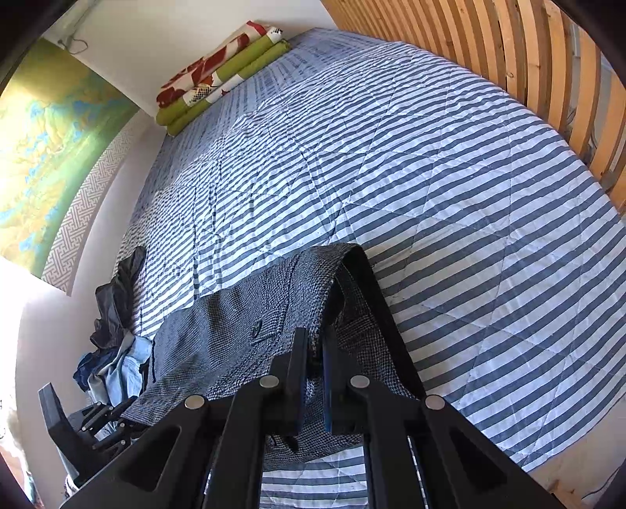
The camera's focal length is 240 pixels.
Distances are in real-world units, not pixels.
Query: Can you measure the spot at <162, 246> to the spot at <489, 390>?
Result: 72.5 centimeters
Query: What is the depth value of the spot at <455, 306>?
Result: 20.2 centimeters
Query: For this image, is the spot at <162, 246> less than 30 centimeters away from the camera? Return a boolean.
Result: false
Query: Distance of the spot at <425, 148> from the lens?
Result: 27.7 centimeters
Query: Work out how far the spot at <489, 390> is from the camera's viewpoint.
Result: 15.6 centimeters
Query: What's the z-distance of the spot at <181, 448> from the camera?
Result: 4.4 centimeters
Query: what depth is the spot at <153, 238> at
Result: 62.3 centimeters
Query: Measure the straight-line distance from the spot at <455, 306> to the spot at <181, 448>.
Result: 23.3 centimeters
